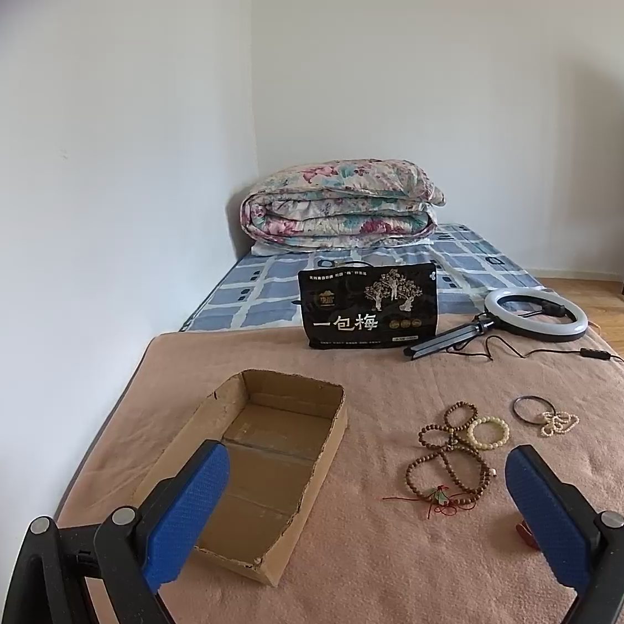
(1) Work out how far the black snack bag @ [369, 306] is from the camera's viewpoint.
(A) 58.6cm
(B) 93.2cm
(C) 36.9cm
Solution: (A) 58.6cm
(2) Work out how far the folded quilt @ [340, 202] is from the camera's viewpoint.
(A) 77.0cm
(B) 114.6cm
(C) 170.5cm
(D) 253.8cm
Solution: (B) 114.6cm
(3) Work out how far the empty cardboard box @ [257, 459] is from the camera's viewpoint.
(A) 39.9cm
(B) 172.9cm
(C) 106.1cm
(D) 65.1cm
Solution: (A) 39.9cm
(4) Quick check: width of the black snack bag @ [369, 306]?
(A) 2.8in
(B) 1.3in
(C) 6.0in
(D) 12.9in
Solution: (C) 6.0in
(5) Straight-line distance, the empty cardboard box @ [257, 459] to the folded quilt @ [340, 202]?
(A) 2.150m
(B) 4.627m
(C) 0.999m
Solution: (C) 0.999m
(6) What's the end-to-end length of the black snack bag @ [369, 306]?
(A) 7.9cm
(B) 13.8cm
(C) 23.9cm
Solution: (C) 23.9cm
